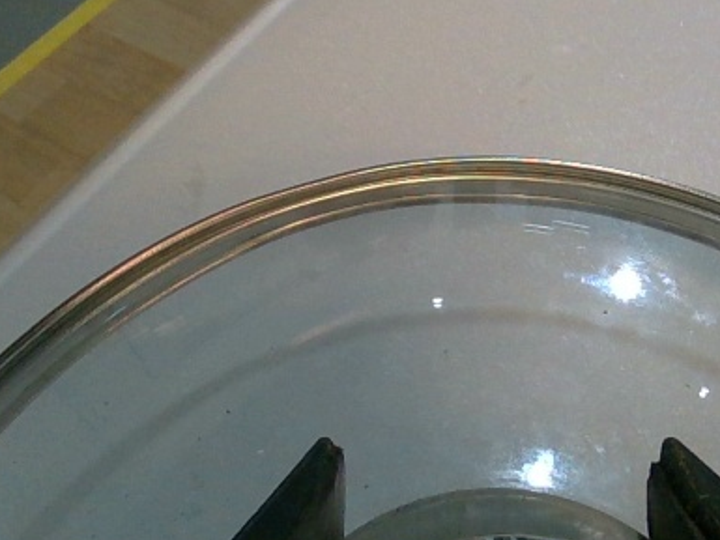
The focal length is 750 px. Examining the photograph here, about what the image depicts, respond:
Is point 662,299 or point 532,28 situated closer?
point 662,299

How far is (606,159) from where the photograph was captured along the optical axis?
20.3 cm

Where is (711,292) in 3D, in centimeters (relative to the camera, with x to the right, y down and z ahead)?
(8.0, 0.5, 16.3)

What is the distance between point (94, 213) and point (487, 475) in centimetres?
13.5

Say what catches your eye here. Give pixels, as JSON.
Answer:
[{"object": "glass pot lid", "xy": [449, 193]}]

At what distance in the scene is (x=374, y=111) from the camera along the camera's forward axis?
0.743ft

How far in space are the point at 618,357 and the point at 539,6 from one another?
13.4 cm

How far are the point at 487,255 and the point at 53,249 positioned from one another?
12.2cm

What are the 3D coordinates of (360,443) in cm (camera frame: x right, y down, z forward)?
(0.0, 3.8, 16.4)

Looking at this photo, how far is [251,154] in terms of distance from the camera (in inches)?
8.81

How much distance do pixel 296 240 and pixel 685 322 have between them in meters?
0.091

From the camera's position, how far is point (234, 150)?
0.226m

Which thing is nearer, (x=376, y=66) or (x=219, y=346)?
(x=219, y=346)

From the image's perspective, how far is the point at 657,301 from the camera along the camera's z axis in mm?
165

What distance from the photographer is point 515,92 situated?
223 mm

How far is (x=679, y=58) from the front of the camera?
22.2cm

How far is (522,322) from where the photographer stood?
16.9cm

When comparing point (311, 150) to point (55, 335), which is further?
point (311, 150)
